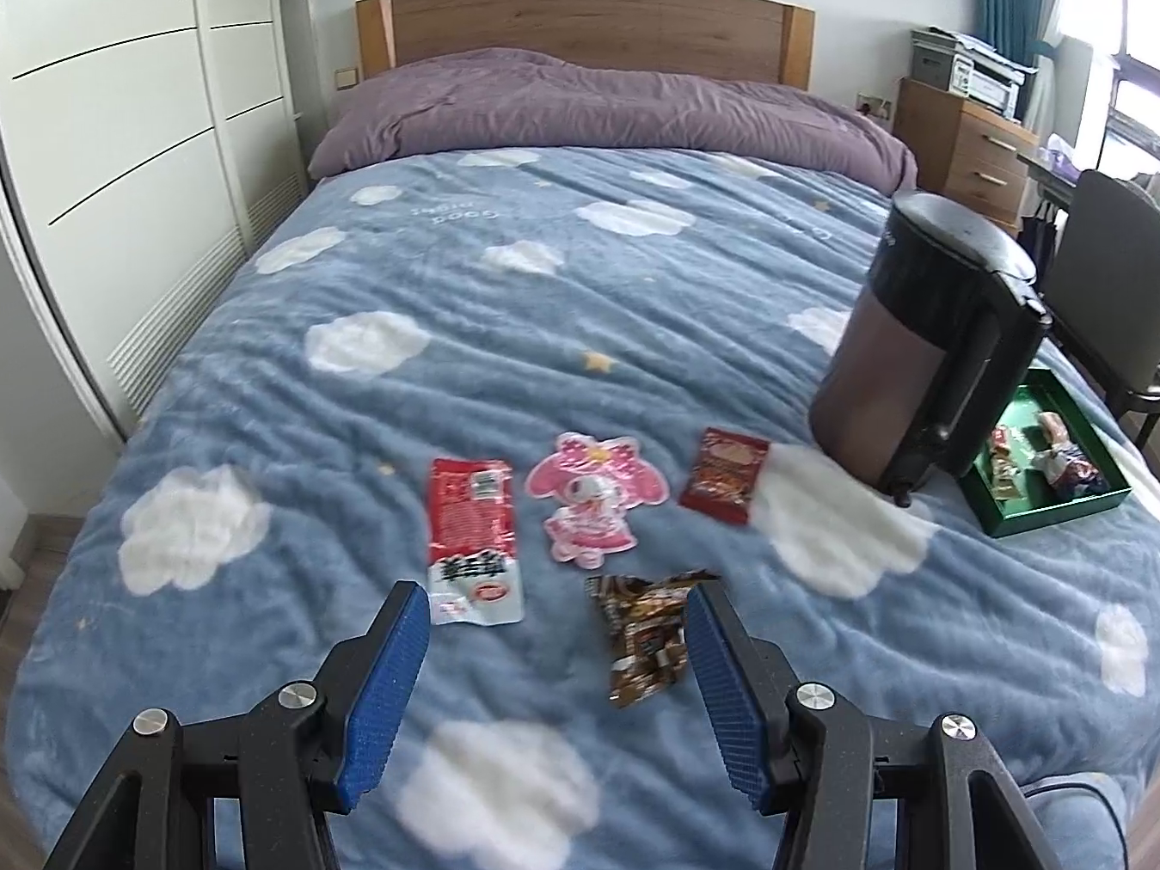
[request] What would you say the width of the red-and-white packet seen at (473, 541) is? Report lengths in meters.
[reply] 0.064 m
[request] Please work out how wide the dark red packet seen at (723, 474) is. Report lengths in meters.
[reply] 0.053 m
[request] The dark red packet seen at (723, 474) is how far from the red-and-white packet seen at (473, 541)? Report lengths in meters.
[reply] 0.200 m
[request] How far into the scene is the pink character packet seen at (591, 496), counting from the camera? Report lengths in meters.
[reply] 0.391 m
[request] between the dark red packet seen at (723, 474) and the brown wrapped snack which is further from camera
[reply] the dark red packet
